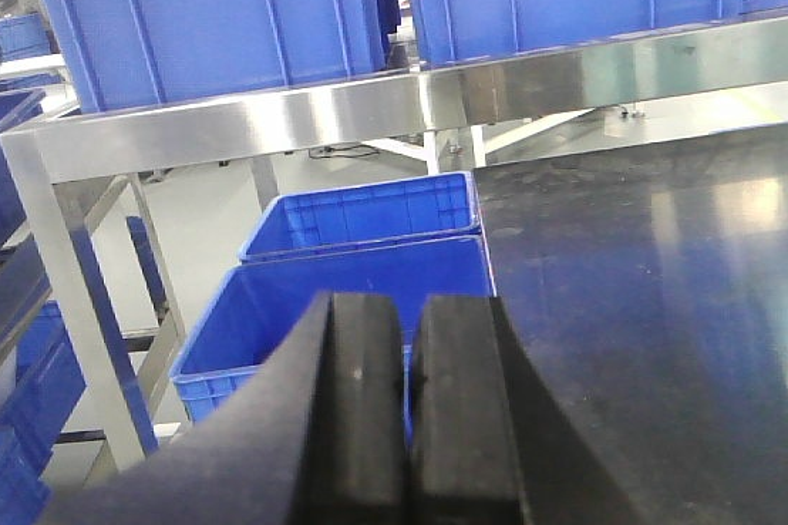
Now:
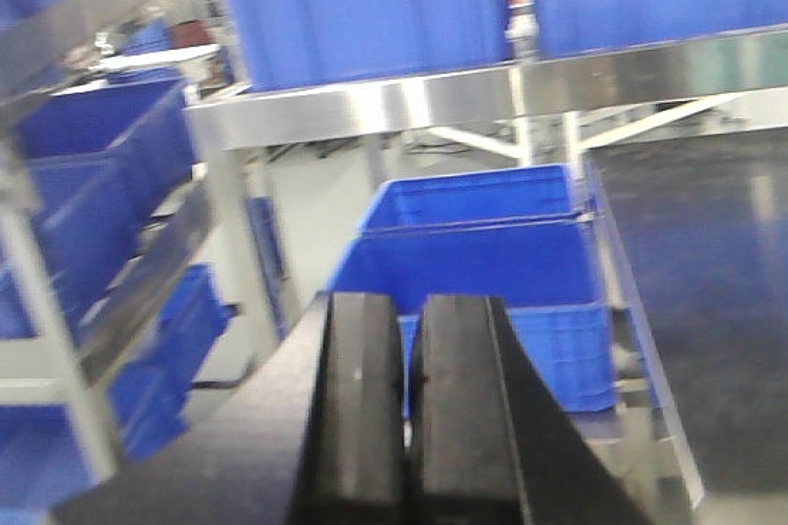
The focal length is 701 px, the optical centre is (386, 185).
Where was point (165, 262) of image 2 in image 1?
[13, 303]
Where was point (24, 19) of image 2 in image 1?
out of view
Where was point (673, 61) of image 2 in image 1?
[564, 70]
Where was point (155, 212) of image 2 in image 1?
[5, 244]
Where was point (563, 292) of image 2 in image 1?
hidden
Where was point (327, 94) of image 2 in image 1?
[172, 114]
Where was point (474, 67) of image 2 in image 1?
[346, 79]
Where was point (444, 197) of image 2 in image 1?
[339, 212]
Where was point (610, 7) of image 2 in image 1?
[495, 10]
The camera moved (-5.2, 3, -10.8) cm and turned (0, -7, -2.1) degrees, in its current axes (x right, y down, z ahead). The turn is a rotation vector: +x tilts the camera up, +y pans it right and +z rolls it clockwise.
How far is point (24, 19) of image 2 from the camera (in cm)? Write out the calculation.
Same point in image 1: out of view, so can't triangulate
Depth by eye ≈ 96.7 cm
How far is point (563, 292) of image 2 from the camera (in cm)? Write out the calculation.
Same point in image 1: hidden, so can't triangulate
Depth by eye ≈ 127.5 cm
